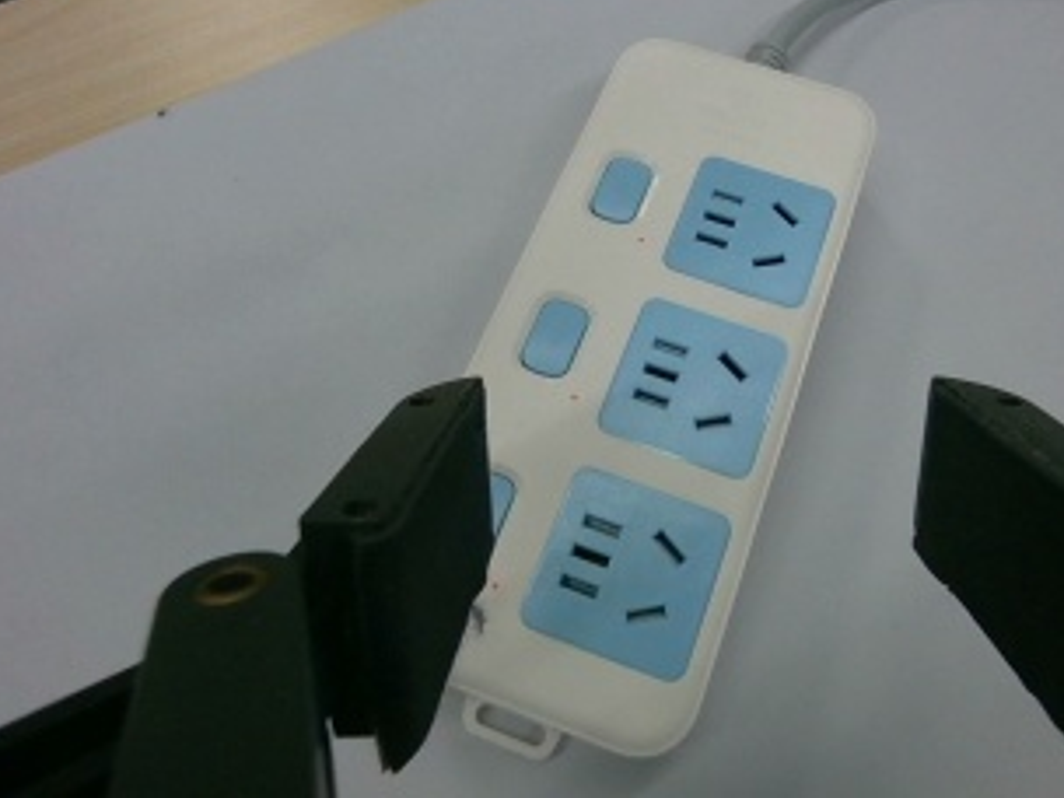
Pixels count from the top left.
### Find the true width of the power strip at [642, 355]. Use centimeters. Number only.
7.0

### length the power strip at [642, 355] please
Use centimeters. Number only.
17.7

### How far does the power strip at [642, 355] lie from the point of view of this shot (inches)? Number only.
6.7

